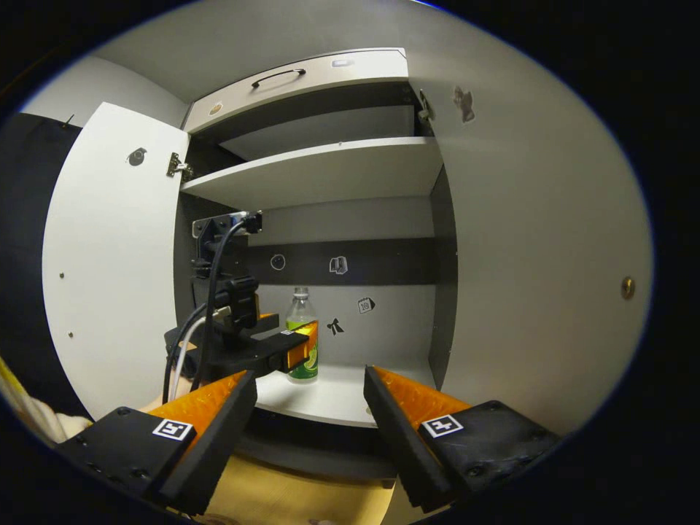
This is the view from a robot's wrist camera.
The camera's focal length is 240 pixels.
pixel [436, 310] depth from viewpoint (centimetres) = 49.2
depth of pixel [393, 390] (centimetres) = 11.2
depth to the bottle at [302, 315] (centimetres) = 40.8
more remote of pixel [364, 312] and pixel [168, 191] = pixel [364, 312]
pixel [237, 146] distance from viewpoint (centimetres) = 48.3
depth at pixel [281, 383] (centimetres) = 40.2
